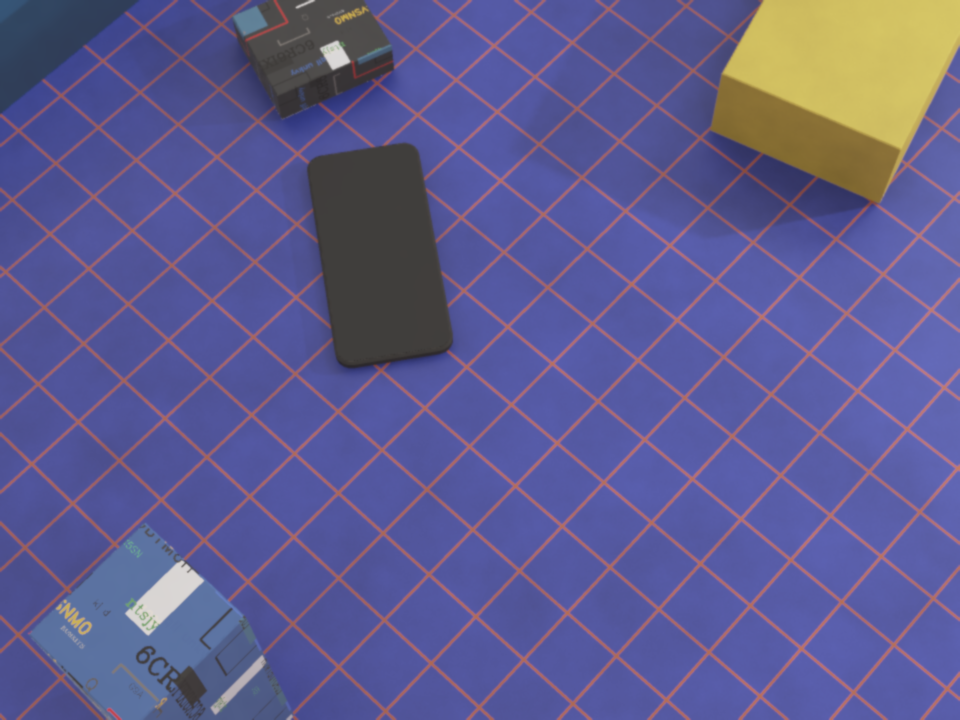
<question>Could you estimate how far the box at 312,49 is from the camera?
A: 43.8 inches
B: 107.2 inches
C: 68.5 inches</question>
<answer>A</answer>
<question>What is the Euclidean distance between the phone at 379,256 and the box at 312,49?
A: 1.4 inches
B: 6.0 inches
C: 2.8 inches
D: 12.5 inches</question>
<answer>B</answer>
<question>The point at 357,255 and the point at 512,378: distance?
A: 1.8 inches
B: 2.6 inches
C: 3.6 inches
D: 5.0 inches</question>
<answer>D</answer>
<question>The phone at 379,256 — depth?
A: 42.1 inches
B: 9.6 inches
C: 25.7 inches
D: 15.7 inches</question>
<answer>A</answer>
